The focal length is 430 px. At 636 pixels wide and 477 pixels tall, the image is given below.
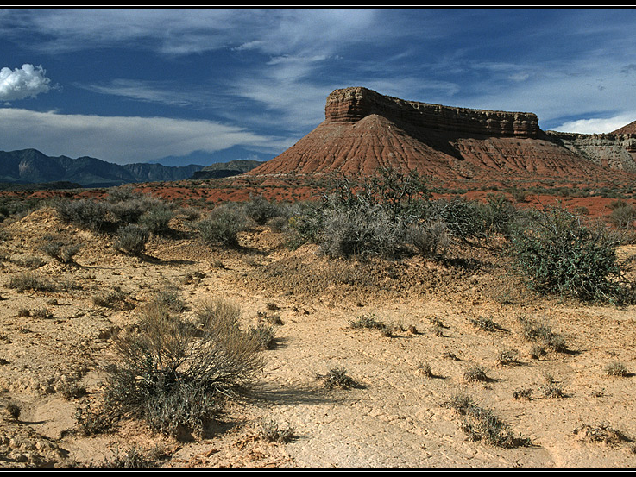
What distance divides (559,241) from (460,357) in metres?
4.92

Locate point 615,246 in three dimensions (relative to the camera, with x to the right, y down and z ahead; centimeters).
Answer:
(656, 17, 967)

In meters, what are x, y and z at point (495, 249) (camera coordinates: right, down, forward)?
(5.41, 0.34, 13.29)

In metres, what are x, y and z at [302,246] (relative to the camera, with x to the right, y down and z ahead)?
(-0.46, 0.23, 12.80)

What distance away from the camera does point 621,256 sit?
13.7 m

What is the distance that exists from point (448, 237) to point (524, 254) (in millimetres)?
2789

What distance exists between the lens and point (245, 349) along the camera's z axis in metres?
4.78

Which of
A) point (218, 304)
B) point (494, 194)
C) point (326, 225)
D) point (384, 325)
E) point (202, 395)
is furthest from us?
point (494, 194)

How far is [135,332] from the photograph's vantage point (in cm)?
692

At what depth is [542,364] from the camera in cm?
601

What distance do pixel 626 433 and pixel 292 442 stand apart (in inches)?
125

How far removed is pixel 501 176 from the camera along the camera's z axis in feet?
215

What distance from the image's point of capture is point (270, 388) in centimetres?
511

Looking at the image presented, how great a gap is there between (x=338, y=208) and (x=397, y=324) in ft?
17.4

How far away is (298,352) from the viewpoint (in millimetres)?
6352

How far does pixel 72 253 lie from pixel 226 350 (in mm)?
9993

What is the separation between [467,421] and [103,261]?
11739mm

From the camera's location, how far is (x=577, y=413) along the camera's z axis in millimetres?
4567

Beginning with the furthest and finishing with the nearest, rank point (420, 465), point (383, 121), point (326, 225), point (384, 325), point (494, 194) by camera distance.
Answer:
point (383, 121)
point (494, 194)
point (326, 225)
point (384, 325)
point (420, 465)

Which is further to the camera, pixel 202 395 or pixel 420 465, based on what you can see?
pixel 202 395

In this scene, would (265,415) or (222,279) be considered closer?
(265,415)

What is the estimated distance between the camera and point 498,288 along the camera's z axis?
9.72 meters

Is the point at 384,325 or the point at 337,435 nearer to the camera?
the point at 337,435
